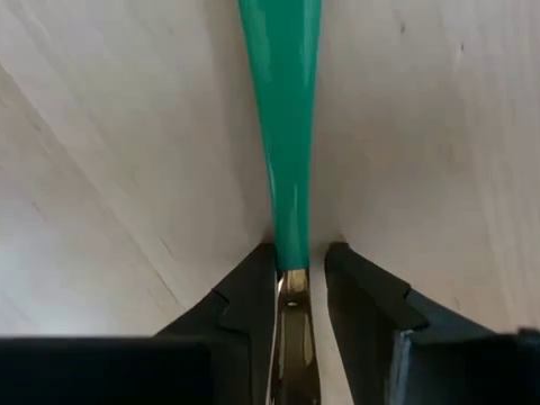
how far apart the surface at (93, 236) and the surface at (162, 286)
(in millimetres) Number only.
23
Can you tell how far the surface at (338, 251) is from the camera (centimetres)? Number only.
9.7
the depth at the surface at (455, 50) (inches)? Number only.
3.1
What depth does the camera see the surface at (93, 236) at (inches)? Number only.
3.8
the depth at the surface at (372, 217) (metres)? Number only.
0.097
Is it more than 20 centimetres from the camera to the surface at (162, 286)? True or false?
False.
